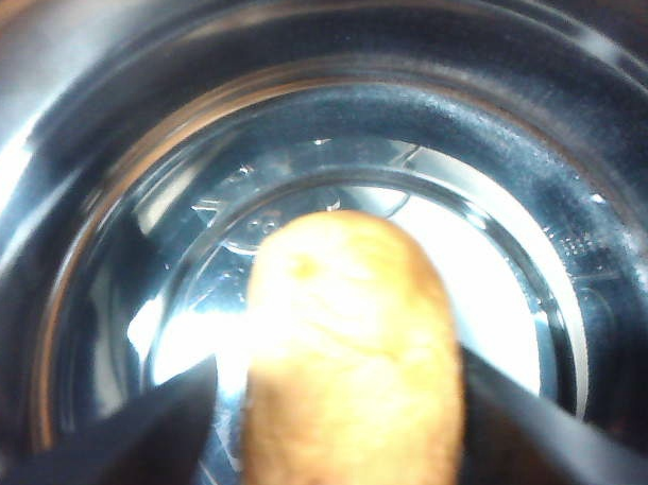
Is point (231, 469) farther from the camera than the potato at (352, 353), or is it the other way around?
point (231, 469)
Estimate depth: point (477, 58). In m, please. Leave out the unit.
0.119
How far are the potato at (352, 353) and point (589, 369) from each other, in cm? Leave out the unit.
8.7
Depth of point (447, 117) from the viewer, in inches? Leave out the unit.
5.4
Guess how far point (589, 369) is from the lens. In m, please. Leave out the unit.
0.139
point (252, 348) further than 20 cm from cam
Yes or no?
No
